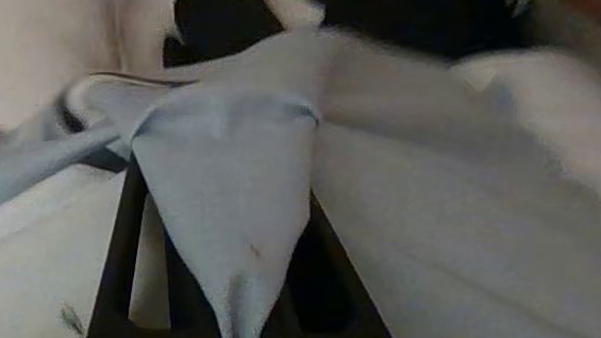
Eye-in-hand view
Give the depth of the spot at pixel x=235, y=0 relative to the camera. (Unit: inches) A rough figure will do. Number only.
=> 38
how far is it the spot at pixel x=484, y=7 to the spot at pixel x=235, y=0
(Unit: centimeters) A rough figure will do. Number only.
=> 32
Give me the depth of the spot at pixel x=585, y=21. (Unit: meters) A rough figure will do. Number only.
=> 0.83
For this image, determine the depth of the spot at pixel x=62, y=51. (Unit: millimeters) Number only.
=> 808
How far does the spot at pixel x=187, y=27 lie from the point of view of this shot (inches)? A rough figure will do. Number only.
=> 39
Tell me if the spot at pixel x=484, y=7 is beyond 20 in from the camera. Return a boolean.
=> True
